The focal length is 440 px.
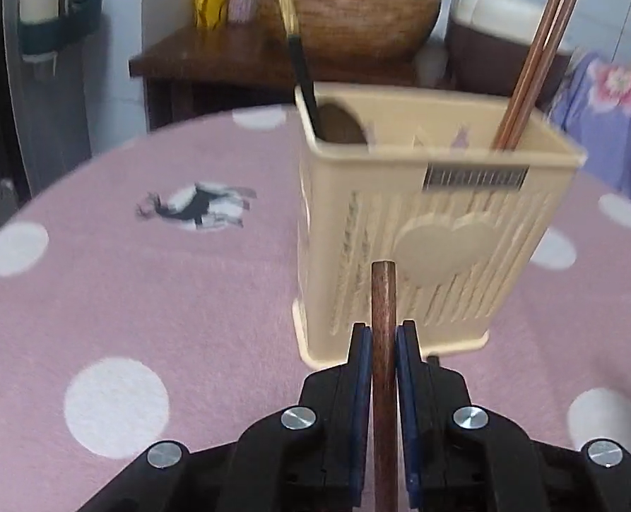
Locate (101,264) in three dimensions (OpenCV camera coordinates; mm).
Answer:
(-177, 9, 325)

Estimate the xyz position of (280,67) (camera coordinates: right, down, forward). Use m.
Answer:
(-0.071, -0.332, 0.720)

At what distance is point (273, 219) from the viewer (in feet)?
1.269

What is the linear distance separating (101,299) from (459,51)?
26.68 inches

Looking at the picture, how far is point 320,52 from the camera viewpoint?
74.1 centimetres

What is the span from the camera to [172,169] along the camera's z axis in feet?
1.424

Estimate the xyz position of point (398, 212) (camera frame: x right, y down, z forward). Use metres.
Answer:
(0.037, -0.019, 0.191)

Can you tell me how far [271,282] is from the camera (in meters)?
0.328

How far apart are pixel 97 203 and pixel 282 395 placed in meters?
0.267

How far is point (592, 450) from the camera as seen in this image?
5.7cm

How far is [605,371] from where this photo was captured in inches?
10.66

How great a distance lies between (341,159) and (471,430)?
0.398 feet

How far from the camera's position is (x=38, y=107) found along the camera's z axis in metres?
0.691

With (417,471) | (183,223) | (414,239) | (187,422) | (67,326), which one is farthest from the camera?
(183,223)

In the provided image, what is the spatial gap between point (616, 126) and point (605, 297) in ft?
1.675

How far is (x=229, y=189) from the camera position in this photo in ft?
1.366

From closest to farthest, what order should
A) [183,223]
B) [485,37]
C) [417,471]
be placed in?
[417,471] → [183,223] → [485,37]

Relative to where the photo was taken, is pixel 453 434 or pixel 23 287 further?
pixel 23 287

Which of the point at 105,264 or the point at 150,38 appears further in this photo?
the point at 150,38

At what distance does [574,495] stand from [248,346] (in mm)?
244

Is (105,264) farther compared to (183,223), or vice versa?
(183,223)

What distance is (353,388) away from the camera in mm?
87

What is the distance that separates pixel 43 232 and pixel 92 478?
238mm
